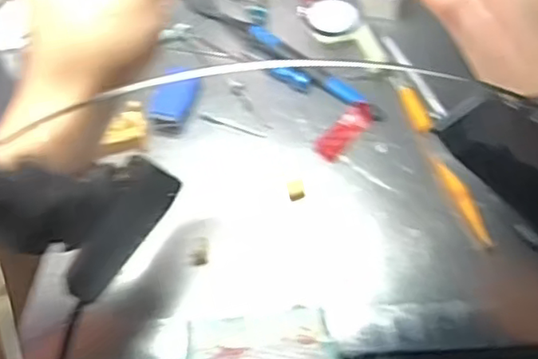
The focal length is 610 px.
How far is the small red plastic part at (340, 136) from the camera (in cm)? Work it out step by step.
Edges: (320, 157), (369, 107)
True span ≈ 4.5 cm
Span in pixels = √((369 - 320)² + (157 - 107)²) = 70 px
Depth = focal length × true span / span in pixels = 610 × 4.5 / 70 = 39.2 cm
